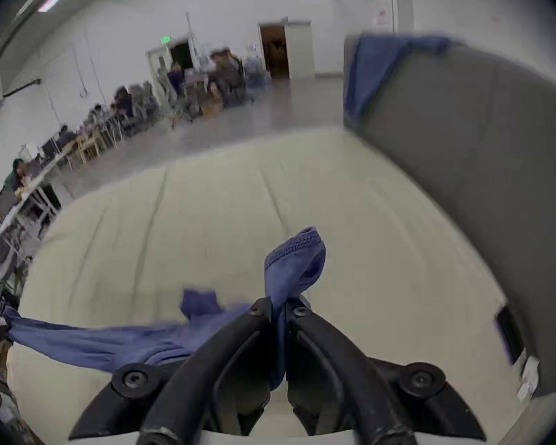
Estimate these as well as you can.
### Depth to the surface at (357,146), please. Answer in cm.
77

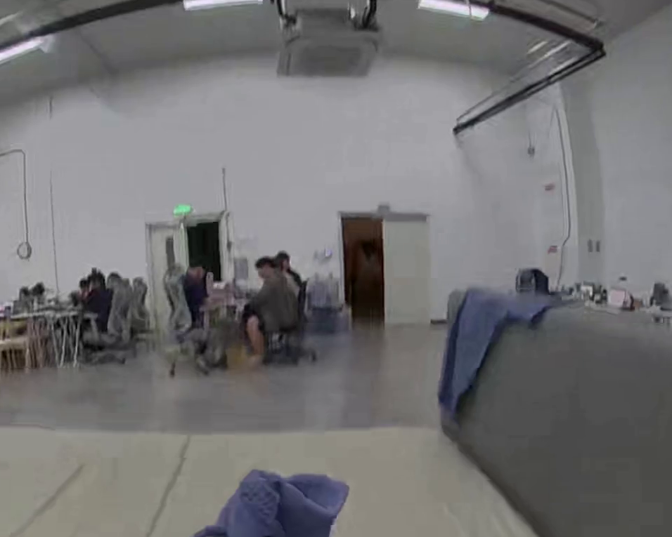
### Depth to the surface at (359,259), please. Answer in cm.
745

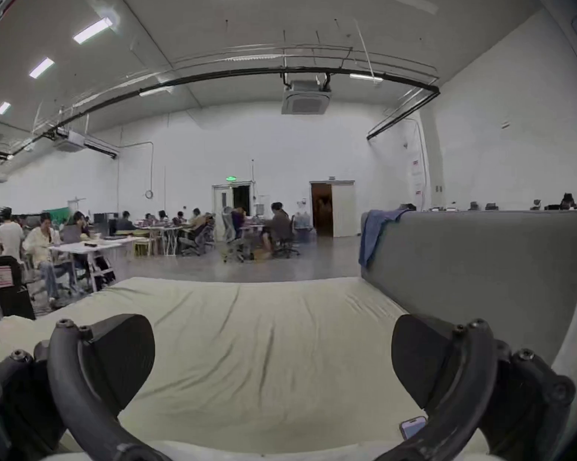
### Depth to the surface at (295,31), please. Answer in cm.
344

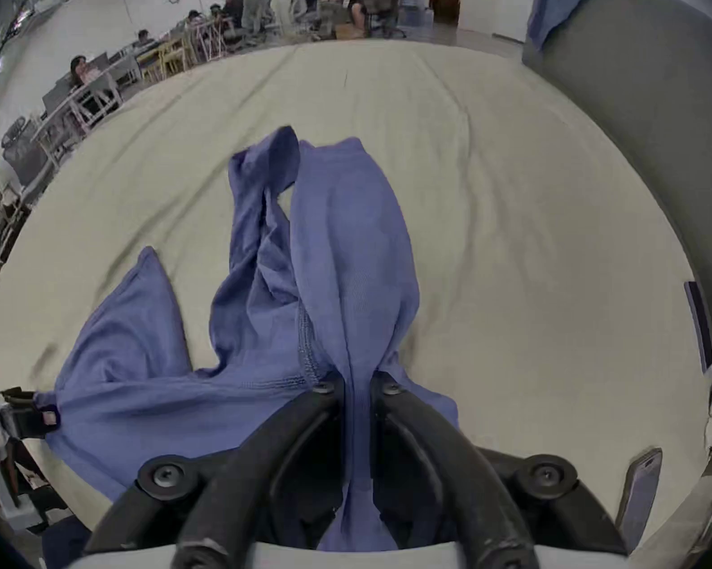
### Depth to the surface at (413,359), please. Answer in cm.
19

